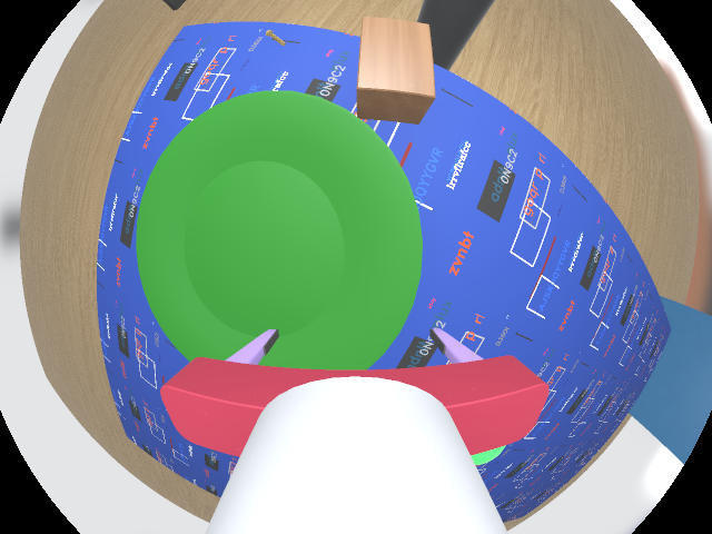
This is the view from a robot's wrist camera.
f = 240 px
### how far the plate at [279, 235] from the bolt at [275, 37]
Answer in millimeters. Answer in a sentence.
The 3D distance between the plate at [279, 235] and the bolt at [275, 37] comes to 186 mm.

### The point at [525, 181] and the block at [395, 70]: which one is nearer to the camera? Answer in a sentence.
Checking the point at [525, 181] against the block at [395, 70], the one with less depth is the block at [395, 70].

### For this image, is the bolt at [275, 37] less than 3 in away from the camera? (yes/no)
No.

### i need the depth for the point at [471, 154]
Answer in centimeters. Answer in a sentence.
The z-distance from the camera to the point at [471, 154] is 15.9 cm.

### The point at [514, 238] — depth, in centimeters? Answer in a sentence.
From the lens, the point at [514, 238] is about 17.0 cm away.

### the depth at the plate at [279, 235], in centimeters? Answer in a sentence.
The camera is separated from the plate at [279, 235] by 16.8 cm.

